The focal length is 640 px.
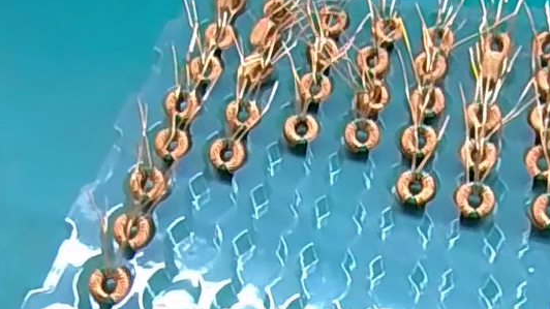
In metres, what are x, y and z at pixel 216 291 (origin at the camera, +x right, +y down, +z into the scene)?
(-0.030, 0.072, 0.331)

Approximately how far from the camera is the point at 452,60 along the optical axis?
417 mm

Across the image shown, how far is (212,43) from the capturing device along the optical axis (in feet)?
1.443

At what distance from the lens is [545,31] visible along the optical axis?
0.417m

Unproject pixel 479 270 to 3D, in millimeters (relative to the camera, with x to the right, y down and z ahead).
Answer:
(109, 62, 337)

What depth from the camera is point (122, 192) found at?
372 millimetres

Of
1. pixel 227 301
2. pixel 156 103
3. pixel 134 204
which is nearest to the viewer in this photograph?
pixel 227 301

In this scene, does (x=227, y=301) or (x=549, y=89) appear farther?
(x=549, y=89)

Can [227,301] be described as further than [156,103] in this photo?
No

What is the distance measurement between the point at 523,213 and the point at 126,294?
21.9 centimetres

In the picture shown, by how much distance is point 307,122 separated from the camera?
39.5 centimetres

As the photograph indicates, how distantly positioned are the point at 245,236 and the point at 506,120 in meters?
0.171

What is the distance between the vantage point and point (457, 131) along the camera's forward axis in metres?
0.381

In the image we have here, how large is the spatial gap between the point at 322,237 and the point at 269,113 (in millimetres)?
88

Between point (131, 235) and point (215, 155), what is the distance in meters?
0.067

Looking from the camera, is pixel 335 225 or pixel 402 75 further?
pixel 402 75

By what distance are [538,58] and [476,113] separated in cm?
6.6

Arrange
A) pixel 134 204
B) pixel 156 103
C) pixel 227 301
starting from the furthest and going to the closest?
1. pixel 156 103
2. pixel 134 204
3. pixel 227 301

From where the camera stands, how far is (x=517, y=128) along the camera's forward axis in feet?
1.239

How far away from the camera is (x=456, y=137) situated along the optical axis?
37.9 cm

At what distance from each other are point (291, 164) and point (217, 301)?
4.03 inches

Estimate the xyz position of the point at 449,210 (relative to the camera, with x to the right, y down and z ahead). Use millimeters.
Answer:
(97, 31, 353)

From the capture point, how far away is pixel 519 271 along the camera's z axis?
1.095 feet
